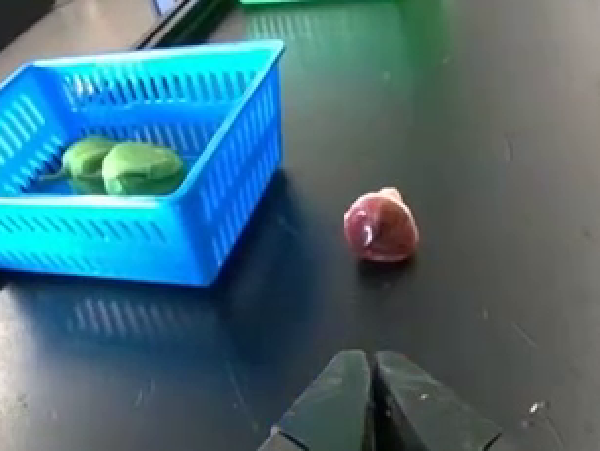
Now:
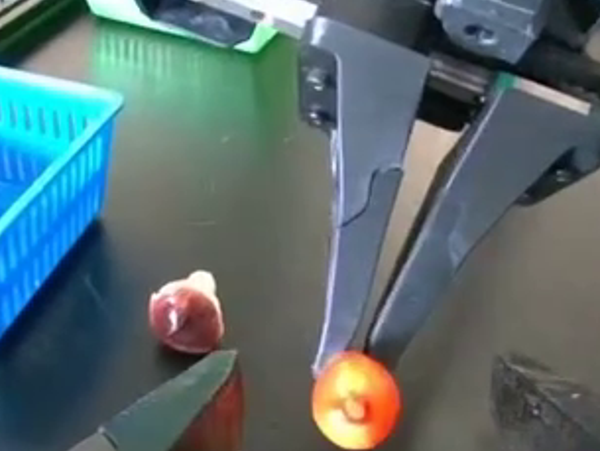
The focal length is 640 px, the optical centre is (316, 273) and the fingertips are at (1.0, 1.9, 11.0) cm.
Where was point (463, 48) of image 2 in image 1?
out of view
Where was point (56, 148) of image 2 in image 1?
[232, 105]
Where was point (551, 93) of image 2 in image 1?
out of view
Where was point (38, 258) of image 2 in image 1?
[235, 200]
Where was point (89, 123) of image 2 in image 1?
[256, 72]
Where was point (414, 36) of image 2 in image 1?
out of view
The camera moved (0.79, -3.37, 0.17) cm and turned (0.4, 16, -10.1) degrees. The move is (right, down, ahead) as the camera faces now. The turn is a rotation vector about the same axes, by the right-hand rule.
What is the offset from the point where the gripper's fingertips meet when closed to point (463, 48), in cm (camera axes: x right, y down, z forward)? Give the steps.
Same point in image 1: out of view, so can't triangulate
Estimated depth ~ 15.4 cm
Right of the camera = (x - centre x) * depth / focal length = (463 - 316) * 15.4 / 640 = 3.5 cm
Down from the camera = (y - centre y) * depth / focal length = (48 - 273) * 15.4 / 640 = -5.4 cm
From the fingertips = (right, down, depth) - fingertips = (3.5, -5.4, 15.4) - (1.0, 1.9, 11.0) = (2.5, -7.3, 4.4) cm
Between the fingers? no
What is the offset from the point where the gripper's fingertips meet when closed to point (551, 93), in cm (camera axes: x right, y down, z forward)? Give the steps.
Same point in image 1: out of view, so can't triangulate
Estimated depth ~ 14.2 cm
Right of the camera = (x - centre x) * depth / focal length = (551 - 316) * 14.2 / 640 = 5.2 cm
Down from the camera = (y - centre y) * depth / focal length = (93 - 273) * 14.2 / 640 = -4.0 cm
From the fingertips = (right, down, depth) - fingertips = (5.2, -4.0, 14.2) - (1.0, 1.9, 11.0) = (4.2, -5.9, 3.2) cm
Between the fingers? no
